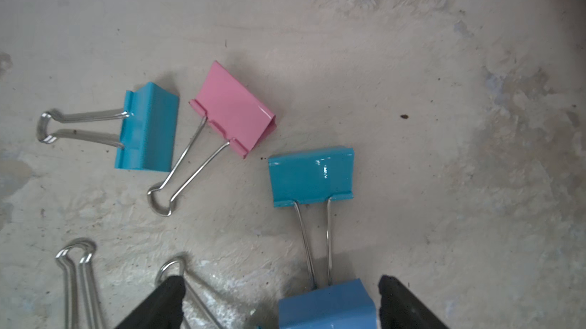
Gripper vs the teal clip at 311,176 in the camera picture: move up or move down to point straight at it?
Up.
if the hand moves 1 inch straight ahead, does it still fall short of the teal clip at 311,176
Yes.
Please estimate how far the blue clip at 326,314 lies ahead of the gripper tips along its pointing axis. Report lengths in inches.
Roughly 0.7 inches.
Checking alignment with the teal clip at 311,176: does the arm go left or right?
Right.
The blue clip at 326,314: left or right of the hand?
Right.
